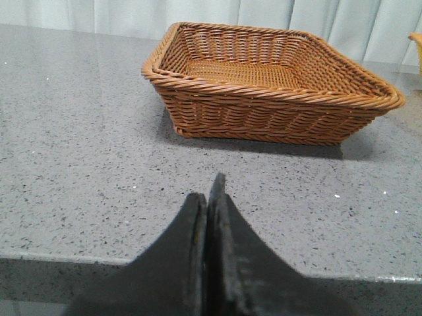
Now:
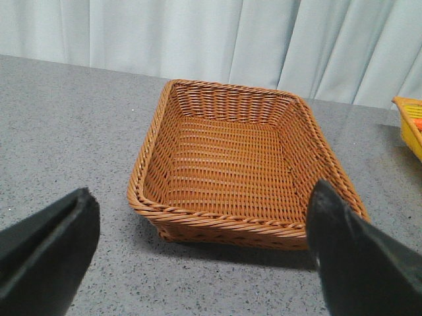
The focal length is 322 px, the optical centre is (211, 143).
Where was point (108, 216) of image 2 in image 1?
[121, 120]
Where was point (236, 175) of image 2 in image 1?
hidden
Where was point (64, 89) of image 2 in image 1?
[69, 44]
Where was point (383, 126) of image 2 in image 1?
[398, 73]
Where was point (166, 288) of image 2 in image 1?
[188, 166]
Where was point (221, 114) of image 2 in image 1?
[231, 57]
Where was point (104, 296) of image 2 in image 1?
[122, 170]
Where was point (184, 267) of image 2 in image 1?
[205, 154]
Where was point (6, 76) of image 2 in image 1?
[12, 36]
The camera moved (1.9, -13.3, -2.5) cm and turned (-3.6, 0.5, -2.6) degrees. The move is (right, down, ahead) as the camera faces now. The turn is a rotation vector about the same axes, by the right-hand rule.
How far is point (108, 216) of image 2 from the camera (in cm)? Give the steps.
Same point in image 1: (121, 120)
Lens distortion: small
Without the rotation = (121, 120) rotated by (3.6, -0.5, 2.6) degrees = (119, 95)
Shift in y = 95 − 216 = -121 px
Pixels from centre = 95 − 143 = -48 px
Depth = (focal length × move down − pixels from centre × move ahead) ÷ shift = (322 × (-13.3) − (-48) × (-2.5)) ÷ (-121) = (-4282.6 − 120) ÷ (-121) = -4402.6 ÷ (-121) = 36.4 cm
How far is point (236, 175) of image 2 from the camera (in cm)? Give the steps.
Same point in image 1: hidden, so can't triangulate
Estimated depth ≈ 44.8 cm
